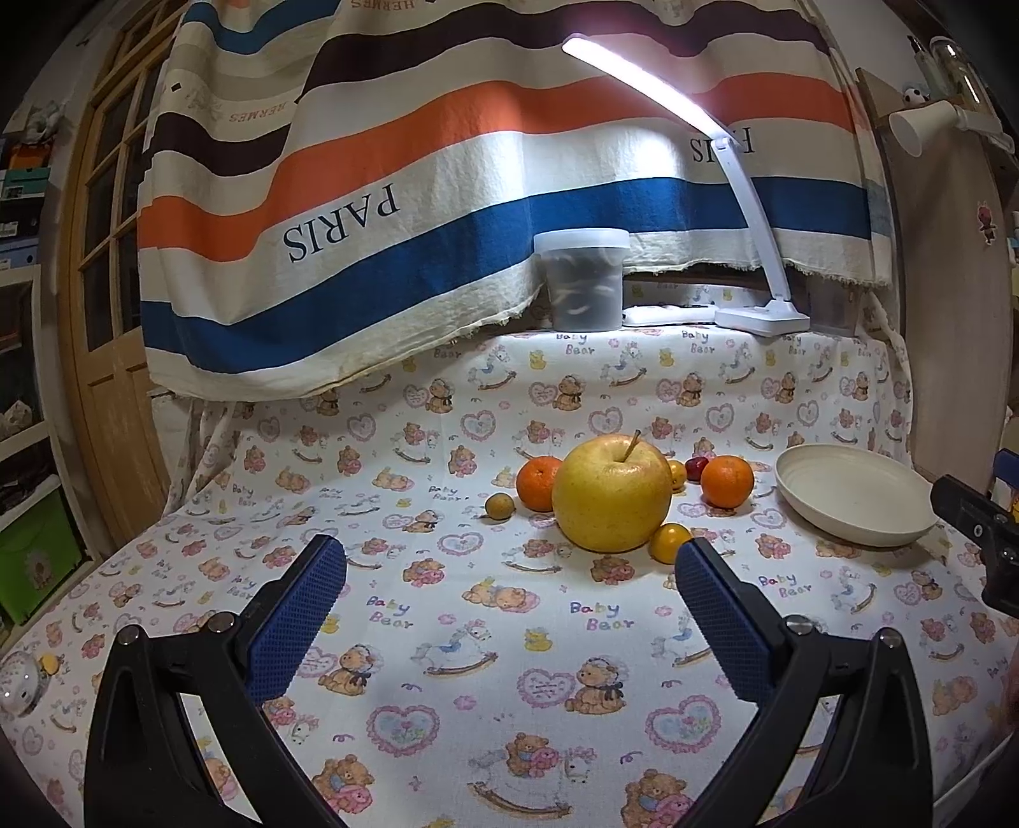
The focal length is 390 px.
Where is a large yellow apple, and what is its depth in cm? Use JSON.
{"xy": [610, 504], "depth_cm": 24.8}
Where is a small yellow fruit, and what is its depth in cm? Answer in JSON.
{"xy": [670, 535], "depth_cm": 24.5}
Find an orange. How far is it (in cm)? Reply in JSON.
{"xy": [726, 478], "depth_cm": 29.6}
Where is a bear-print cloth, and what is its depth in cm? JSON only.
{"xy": [486, 674], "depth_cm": 17.6}
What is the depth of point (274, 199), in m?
0.281
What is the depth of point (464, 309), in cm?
35.3
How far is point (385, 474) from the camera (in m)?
0.415
